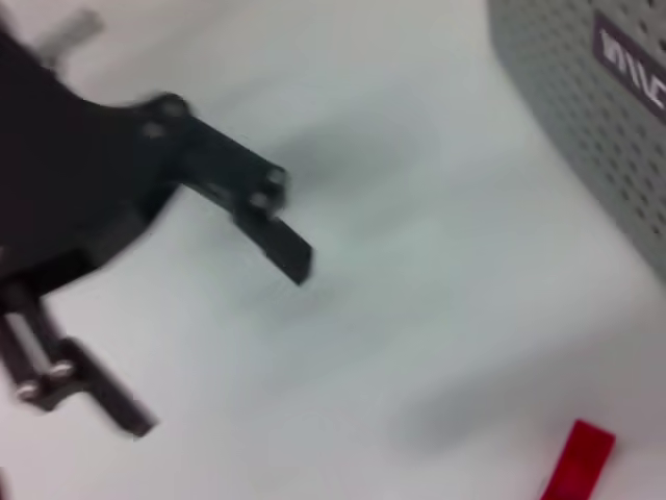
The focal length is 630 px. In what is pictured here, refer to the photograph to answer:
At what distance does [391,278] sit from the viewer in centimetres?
31.2

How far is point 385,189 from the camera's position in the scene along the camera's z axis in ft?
1.118

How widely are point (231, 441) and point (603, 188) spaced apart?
0.202 metres

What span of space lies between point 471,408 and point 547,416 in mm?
31

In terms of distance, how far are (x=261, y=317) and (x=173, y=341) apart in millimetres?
49

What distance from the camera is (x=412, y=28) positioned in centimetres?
39.5

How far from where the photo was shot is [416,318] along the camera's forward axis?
298 mm

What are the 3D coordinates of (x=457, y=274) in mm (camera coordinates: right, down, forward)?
(57, 10, 304)

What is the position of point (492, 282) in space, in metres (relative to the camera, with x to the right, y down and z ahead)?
(0.072, 0.014, 0.297)

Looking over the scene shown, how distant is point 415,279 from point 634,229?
0.098 metres

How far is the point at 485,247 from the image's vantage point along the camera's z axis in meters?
0.307

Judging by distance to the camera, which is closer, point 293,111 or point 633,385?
point 633,385

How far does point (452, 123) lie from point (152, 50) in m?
0.236

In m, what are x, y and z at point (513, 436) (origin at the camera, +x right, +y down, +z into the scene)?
(0.072, 0.075, 0.261)

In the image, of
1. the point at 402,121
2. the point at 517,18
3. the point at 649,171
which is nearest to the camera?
the point at 649,171

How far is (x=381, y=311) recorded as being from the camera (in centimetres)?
30.5

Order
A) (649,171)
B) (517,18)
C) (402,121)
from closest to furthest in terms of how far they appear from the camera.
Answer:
(649,171) < (517,18) < (402,121)

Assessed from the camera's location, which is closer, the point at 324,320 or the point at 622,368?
the point at 622,368

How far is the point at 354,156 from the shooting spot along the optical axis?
35.8 cm

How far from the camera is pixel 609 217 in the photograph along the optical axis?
0.939 feet

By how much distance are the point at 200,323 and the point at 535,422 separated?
0.562 ft

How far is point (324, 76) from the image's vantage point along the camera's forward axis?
1.301 ft
